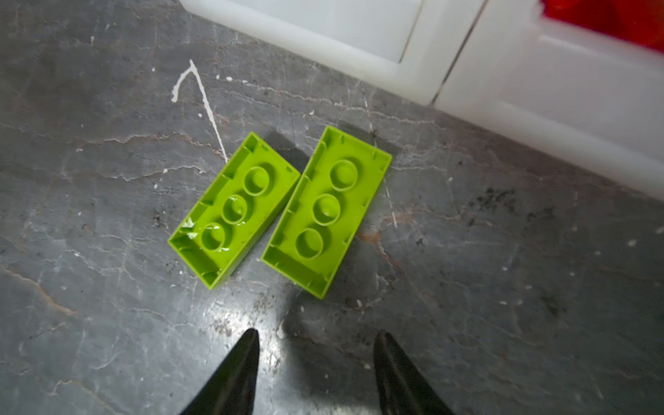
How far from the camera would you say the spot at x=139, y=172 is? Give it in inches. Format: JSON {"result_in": 5.3}
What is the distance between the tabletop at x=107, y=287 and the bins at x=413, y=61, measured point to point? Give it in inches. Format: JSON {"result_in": 7.1}
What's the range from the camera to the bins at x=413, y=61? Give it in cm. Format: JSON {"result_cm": 7.8}
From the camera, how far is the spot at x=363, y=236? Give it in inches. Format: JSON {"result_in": 4.3}
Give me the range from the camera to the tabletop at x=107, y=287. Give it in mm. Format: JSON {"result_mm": 129}
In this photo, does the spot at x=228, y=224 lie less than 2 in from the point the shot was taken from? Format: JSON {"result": false}
